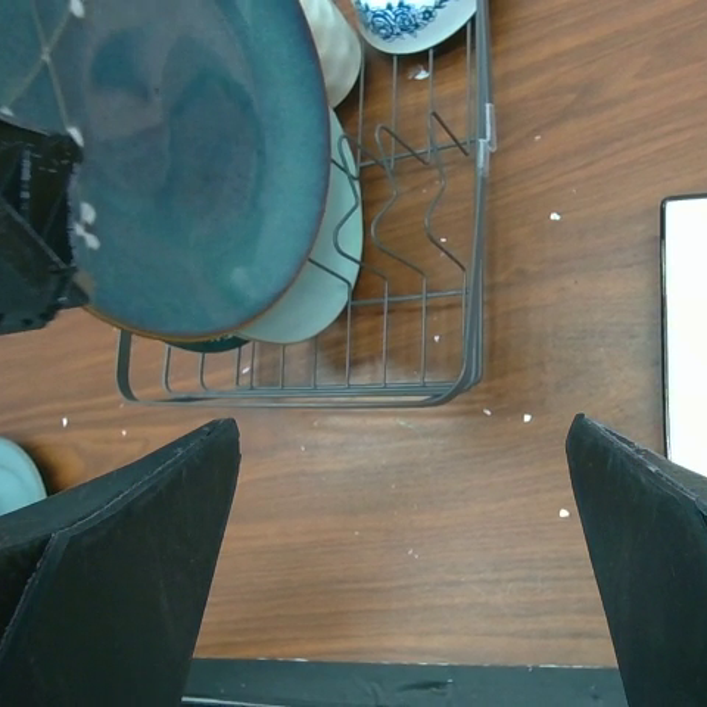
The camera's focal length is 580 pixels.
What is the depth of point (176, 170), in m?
0.287
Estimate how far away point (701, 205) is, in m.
0.318
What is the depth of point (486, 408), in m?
0.396
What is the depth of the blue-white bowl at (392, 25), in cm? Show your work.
Actual size ≈ 7.7 cm
Edges: (360, 27), (461, 27)
Apparent size = 461 - 360 = 101 px
Distance = focal length * actual size / apparent size = 580 * 7.7 / 101 = 44.2 cm
